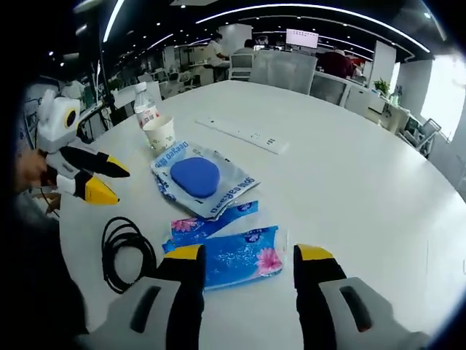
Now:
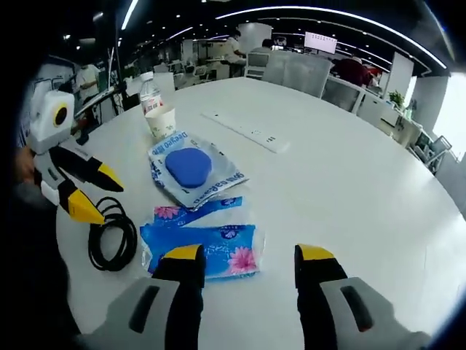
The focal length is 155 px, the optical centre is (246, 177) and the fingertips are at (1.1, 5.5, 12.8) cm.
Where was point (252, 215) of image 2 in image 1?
[274, 217]
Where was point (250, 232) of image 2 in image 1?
[272, 233]
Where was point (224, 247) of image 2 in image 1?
[250, 250]
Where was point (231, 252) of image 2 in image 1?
[257, 254]
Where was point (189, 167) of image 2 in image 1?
[197, 177]
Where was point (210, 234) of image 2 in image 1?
[233, 240]
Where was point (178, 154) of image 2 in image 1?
[182, 165]
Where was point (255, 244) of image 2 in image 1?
[277, 243]
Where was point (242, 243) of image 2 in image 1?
[267, 244]
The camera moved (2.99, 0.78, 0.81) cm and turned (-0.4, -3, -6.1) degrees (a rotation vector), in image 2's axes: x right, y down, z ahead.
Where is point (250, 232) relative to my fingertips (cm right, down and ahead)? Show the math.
In image 1: (272, 233)
Lens distortion: too large to triangulate
Estimated depth ≈ 16.9 cm
Right of the camera ≈ 0.5 cm
Down from the camera ≈ 6.3 cm
From the fingertips = (right, down, depth) − fingertips = (0.5, 6.3, 16.9) − (1.1, 5.5, 12.8) = (-0.6, 0.8, 4.1) cm
Between the fingers? no
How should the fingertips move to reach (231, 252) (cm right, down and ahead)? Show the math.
In image 1: (257, 254)
Lens distortion: too large to triangulate
Estimated depth ≈ 15.4 cm
Right of the camera ≈ -1.6 cm
Down from the camera ≈ 8.2 cm
From the fingertips = (right, down, depth) − fingertips = (-1.6, 8.2, 15.4) − (1.1, 5.5, 12.8) = (-2.7, 2.7, 2.6) cm
Between the fingers? no
